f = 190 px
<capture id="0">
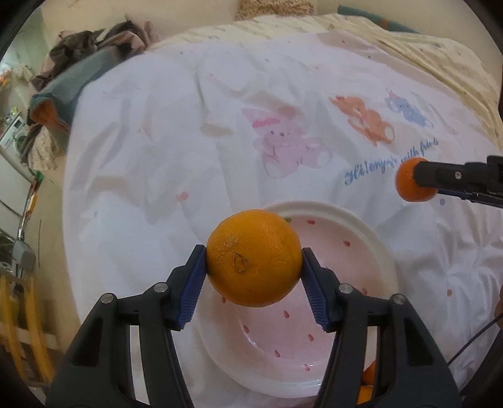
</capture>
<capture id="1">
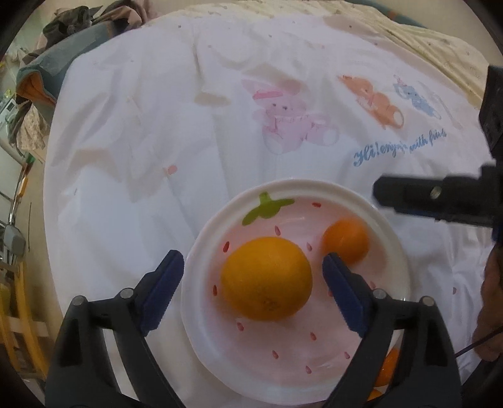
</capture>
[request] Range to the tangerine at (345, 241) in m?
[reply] 0.126 metres
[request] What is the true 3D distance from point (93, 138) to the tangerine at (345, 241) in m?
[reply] 0.310 metres
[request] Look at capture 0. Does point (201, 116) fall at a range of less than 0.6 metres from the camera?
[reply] yes
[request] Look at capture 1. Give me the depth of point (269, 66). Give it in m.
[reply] 0.275 metres
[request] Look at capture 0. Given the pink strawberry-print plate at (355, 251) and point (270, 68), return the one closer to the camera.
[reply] the pink strawberry-print plate at (355, 251)
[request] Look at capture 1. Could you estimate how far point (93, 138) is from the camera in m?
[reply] 0.185 metres
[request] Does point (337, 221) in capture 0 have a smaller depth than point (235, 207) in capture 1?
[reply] no
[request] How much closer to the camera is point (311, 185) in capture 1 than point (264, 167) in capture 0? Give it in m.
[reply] 0.070 metres
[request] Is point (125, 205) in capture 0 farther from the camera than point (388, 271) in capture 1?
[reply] yes
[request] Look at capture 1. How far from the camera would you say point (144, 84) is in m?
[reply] 0.247 metres
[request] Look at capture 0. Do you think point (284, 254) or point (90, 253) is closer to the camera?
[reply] point (284, 254)
